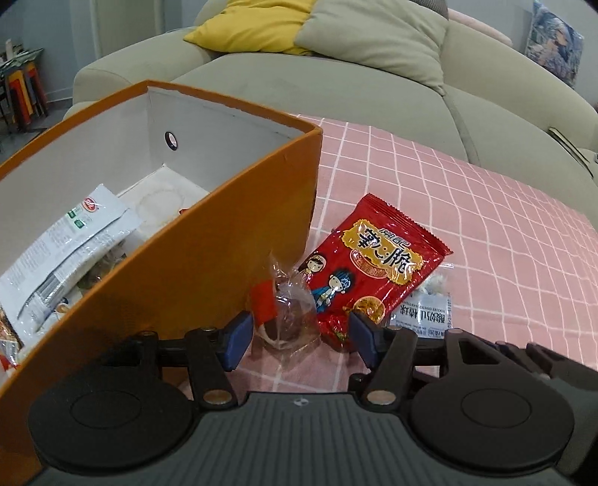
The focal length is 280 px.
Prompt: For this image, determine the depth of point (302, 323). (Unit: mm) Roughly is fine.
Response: 165

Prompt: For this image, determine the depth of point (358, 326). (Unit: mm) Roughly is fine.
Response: 121

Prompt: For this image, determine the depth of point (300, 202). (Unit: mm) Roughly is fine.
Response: 175

